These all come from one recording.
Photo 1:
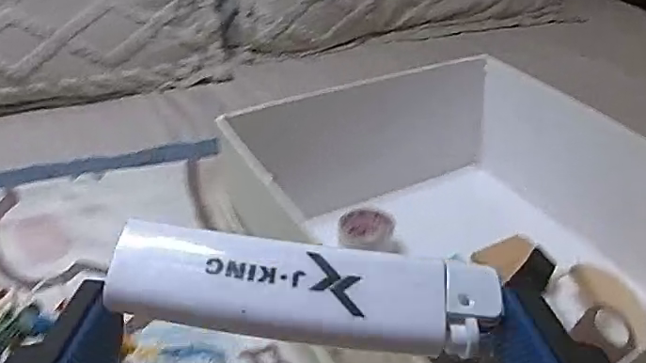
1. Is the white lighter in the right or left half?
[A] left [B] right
[A] left
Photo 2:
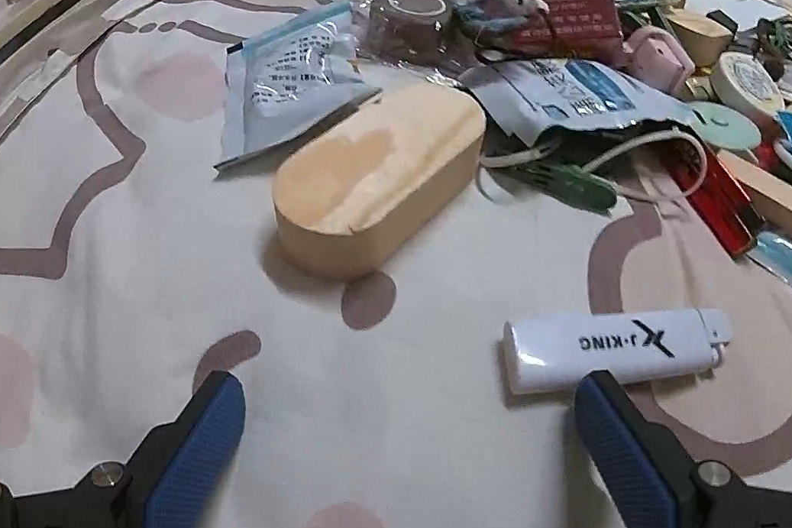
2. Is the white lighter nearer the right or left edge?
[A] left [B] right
[B] right
